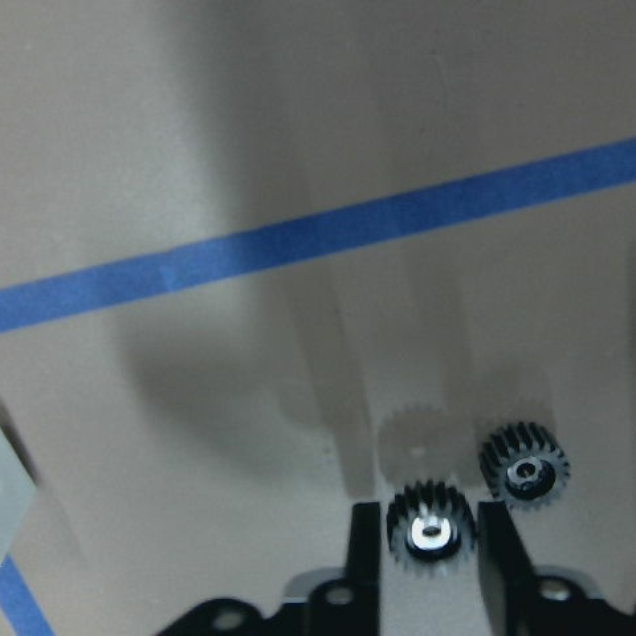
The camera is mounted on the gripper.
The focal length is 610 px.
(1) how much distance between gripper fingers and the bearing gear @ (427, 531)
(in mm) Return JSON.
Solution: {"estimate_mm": 2}
